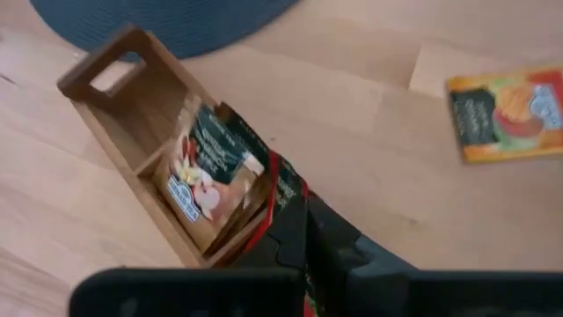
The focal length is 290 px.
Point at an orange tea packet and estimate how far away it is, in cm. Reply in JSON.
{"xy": [510, 115], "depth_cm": 20.1}
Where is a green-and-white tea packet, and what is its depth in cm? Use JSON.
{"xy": [207, 172], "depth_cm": 16.2}
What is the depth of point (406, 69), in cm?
22.3
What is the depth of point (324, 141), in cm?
21.9
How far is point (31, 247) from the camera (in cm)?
23.5
